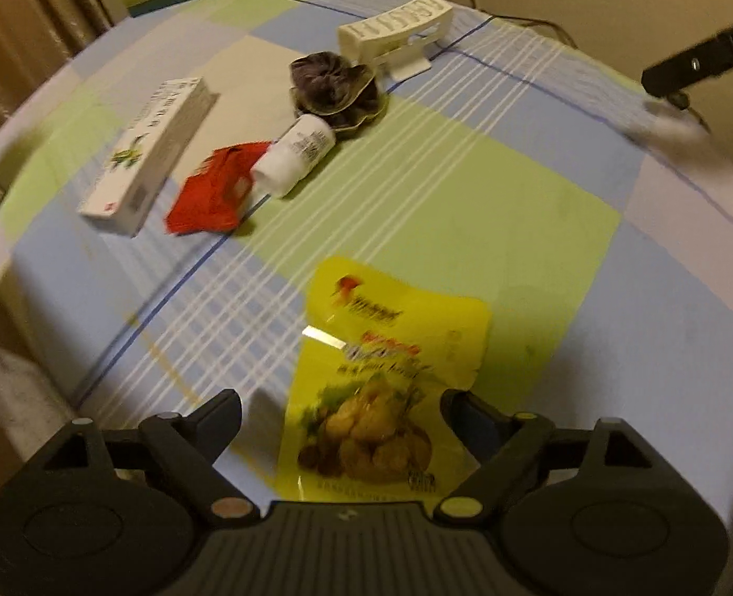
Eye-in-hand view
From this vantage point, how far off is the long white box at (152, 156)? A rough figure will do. About 21 centimetres
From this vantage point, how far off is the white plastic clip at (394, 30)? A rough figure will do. About 22 centimetres
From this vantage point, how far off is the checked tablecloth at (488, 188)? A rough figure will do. About 20 centimetres
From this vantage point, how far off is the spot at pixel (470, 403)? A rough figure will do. About 12 centimetres
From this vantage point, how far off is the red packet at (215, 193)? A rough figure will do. About 19 centimetres
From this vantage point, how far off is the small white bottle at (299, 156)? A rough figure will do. About 20 centimetres
